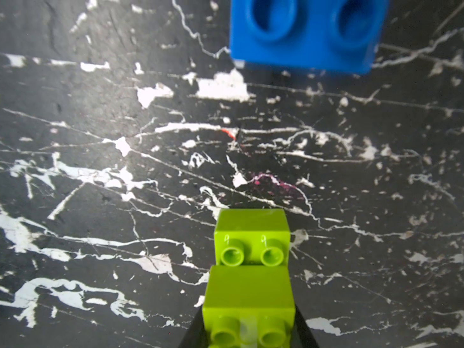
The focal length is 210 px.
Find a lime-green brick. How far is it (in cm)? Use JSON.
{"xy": [252, 232], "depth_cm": 8.2}
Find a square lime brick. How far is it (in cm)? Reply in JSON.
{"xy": [248, 307], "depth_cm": 6.8}
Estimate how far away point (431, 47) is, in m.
0.078
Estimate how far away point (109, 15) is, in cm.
7.5
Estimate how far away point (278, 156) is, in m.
0.095
